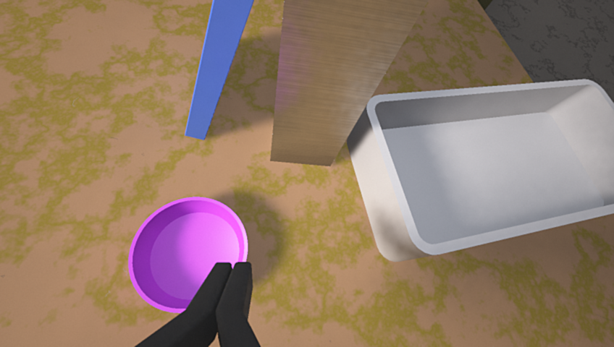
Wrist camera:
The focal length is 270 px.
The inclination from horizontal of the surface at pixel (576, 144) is 90°.
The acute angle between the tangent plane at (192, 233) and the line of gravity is 90°.
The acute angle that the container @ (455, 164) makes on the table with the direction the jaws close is 12°.
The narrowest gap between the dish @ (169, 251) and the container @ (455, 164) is 95 millimeters.
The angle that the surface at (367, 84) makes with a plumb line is 0°.
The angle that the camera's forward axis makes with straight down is 24°.
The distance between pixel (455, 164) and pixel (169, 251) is 239 millimeters.
